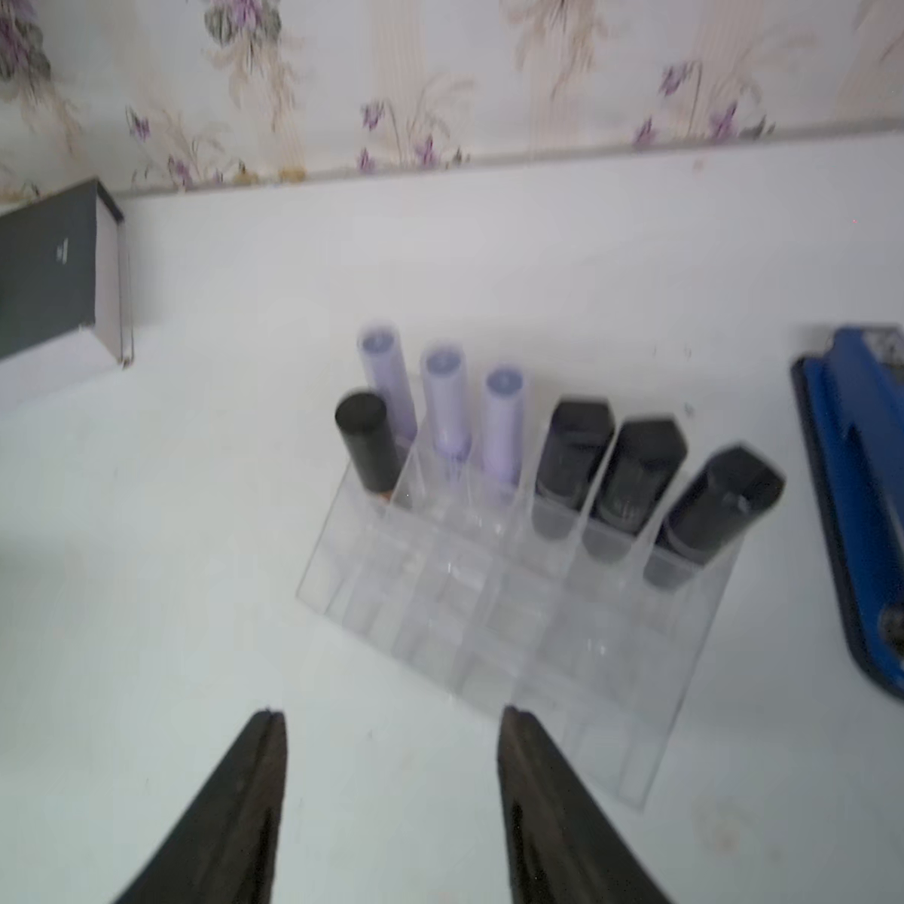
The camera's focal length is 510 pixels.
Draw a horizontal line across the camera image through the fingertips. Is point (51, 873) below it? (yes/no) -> Yes.
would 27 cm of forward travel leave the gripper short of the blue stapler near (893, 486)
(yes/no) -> no
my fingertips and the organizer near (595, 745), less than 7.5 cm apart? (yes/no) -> no
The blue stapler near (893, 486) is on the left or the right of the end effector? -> To bring the tool in line with the blue stapler near (893, 486), nudge it right.
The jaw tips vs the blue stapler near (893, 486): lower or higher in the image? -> In the image, the jaw tips appear lower than the blue stapler near (893, 486).
